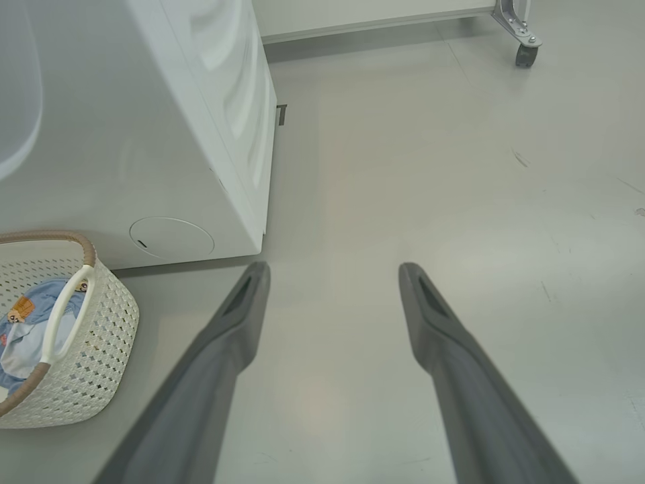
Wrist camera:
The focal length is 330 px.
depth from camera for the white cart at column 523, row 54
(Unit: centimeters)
73.5
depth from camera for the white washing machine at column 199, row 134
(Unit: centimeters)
31.8
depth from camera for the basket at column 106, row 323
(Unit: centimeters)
39.0
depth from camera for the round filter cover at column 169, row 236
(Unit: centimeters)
44.1
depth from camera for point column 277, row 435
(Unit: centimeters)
37.1
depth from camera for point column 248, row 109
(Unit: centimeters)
48.9
